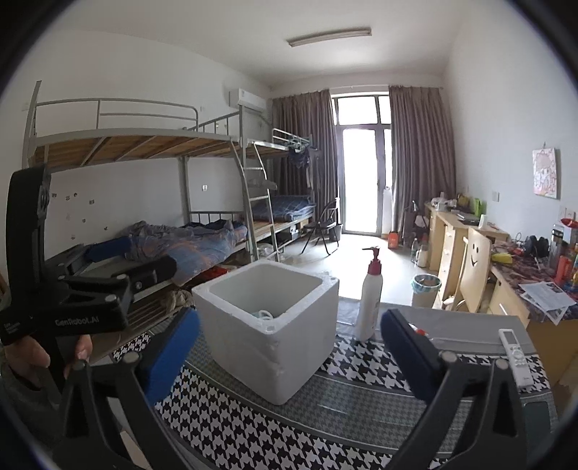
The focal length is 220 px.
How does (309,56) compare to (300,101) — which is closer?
(309,56)

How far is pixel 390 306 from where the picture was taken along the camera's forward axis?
0.533 meters

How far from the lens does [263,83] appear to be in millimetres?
3599

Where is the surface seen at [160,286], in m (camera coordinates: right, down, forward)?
(-0.919, 0.288, 1.367)

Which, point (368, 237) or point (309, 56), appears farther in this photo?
point (368, 237)

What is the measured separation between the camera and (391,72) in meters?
2.689

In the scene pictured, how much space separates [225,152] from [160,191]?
980 mm

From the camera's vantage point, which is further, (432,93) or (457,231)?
(432,93)

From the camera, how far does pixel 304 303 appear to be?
0.290 m

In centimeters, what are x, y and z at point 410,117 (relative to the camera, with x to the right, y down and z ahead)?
(202.2, -214.1, 282.3)

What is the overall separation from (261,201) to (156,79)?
8.565 ft

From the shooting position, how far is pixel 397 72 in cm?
262.8

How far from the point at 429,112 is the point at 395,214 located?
1.946 m

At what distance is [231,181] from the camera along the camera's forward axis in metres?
3.338

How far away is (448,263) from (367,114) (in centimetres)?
310.3

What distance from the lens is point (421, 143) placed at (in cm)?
288.6

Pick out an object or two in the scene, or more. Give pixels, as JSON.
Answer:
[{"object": "white remote", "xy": [515, 353]}]

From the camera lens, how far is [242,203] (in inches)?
143.63
